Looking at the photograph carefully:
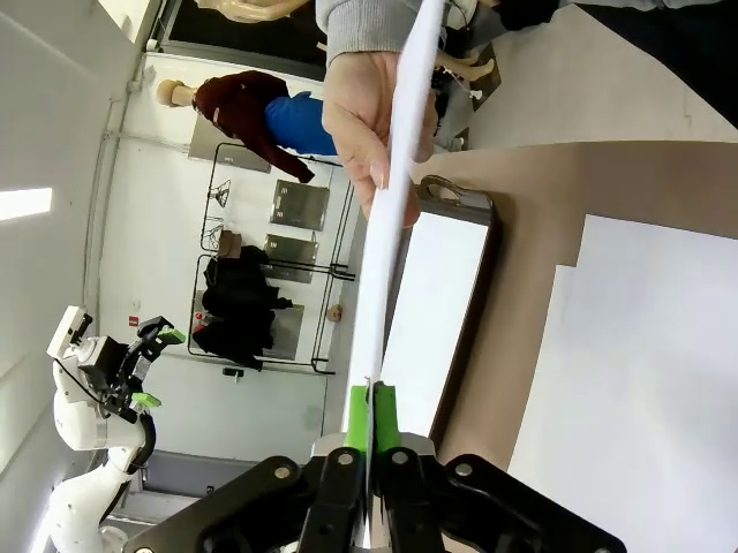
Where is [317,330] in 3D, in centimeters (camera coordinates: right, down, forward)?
(-57.1, 43.0, 428.6)

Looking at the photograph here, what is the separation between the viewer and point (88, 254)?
10.680 ft

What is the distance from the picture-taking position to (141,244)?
3630mm

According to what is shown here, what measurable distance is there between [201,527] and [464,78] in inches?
93.81

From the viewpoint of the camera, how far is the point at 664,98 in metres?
0.99

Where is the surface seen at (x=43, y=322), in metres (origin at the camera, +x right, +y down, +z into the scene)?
(-2.585, 0.261, 2.531)

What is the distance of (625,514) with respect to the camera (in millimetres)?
212

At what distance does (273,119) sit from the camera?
1.82 m

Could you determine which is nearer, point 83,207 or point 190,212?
point 83,207

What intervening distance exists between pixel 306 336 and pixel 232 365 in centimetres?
84.2

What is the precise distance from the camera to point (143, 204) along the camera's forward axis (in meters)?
3.56

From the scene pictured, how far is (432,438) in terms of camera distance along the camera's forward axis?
43.5 cm

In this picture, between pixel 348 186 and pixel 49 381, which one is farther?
pixel 348 186

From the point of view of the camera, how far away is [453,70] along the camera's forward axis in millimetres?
1984

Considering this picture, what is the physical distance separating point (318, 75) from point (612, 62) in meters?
3.14

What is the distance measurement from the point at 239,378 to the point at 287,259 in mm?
1368

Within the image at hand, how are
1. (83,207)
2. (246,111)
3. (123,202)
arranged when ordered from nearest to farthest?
(246,111) < (83,207) < (123,202)

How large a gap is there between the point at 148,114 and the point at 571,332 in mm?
4225

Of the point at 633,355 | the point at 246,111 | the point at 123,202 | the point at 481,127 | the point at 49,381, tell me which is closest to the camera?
the point at 633,355

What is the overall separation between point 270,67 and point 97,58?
5.565ft

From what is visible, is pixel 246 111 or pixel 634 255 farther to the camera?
pixel 246 111

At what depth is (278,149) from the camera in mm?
1890

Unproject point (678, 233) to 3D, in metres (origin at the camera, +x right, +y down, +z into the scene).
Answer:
(0.195, -0.035, 0.213)
